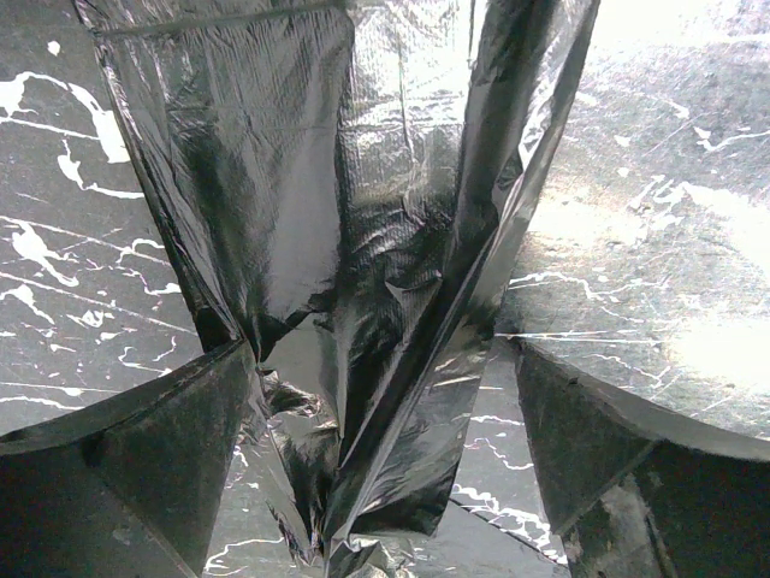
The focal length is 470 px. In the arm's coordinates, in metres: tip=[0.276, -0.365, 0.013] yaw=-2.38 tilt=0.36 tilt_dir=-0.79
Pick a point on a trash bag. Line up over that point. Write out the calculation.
Trash bag: at (341, 157)
Going straight down, the gripper lands at: (380, 354)
Gap right in the picture ~ -0.011 m
Gap up in the picture ~ 0.061 m
Picture right, in the arm's axes = (cos(yaw), sin(yaw)) = (cos(-2.38), sin(-2.38)) = (-0.724, -0.690)
Picture up, in the arm's axes = (-sin(yaw), cos(yaw)) = (0.690, -0.724)
Move = gap right * picture right + gap up * picture up = -0.011 * (-0.724, -0.690) + 0.061 * (0.690, -0.724) = (0.050, -0.037) m
Target = tip + move = (0.276, -0.365) + (0.050, -0.037) = (0.326, -0.402) m
Distance to move = sqrt(0.050**2 + (-0.037)**2) = 0.062 m
Lined up before the move (within 0.02 m)? 0.062 >= 0.02, so no
